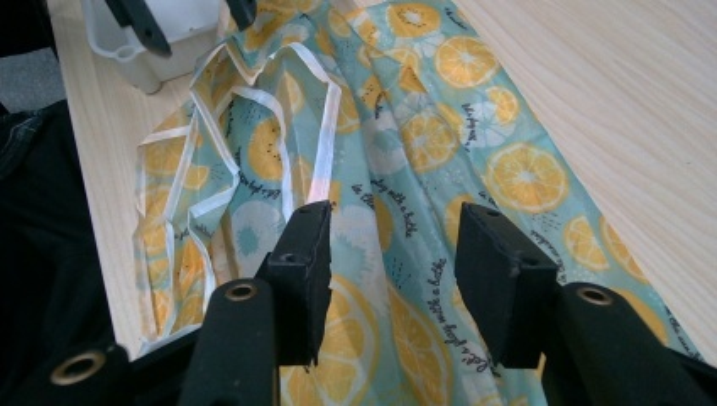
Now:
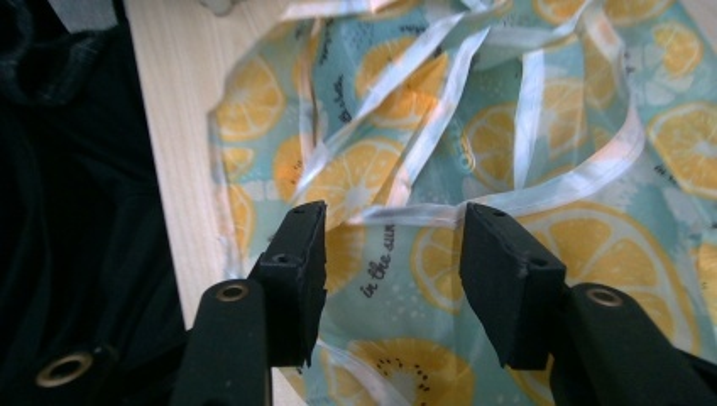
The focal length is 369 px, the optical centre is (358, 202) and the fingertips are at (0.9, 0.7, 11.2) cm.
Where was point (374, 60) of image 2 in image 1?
[261, 132]
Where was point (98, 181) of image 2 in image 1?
[39, 248]
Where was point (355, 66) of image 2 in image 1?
[249, 139]
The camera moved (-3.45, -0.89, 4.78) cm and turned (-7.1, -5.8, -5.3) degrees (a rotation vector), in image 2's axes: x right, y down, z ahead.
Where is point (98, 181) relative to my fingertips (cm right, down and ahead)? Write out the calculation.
Match in image 1: (39, 248)
Lens distortion: small
Corrected for the turn = (39, 248) rotated by (7.1, 5.8, 5.3) degrees = (99, 175)
Disparity in y = 175 − 181 = -6 px, too small to triangulate
Estimated depth ≈ 27.7 cm
Right of the camera ≈ -19.7 cm
Down from the camera ≈ -1.6 cm
From the fingertips = (right, down, depth) − fingertips = (-19.7, -1.6, 27.7) − (0.9, 0.7, 11.2) = (-20.6, -2.3, 16.5) cm
Would the fingertips close on that exact spot? no
